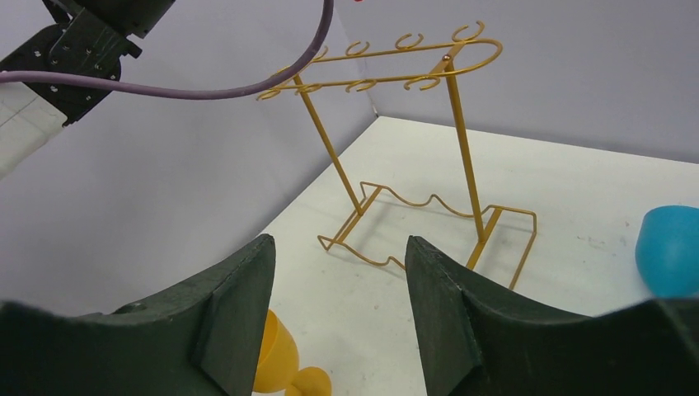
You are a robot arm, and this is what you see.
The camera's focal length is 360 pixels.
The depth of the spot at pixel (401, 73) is 84.8 centimeters.
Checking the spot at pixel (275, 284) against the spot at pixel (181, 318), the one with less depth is the spot at pixel (181, 318).
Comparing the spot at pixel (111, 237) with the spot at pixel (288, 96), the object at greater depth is the spot at pixel (288, 96).
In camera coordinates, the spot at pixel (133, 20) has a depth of 29.8 centimeters.
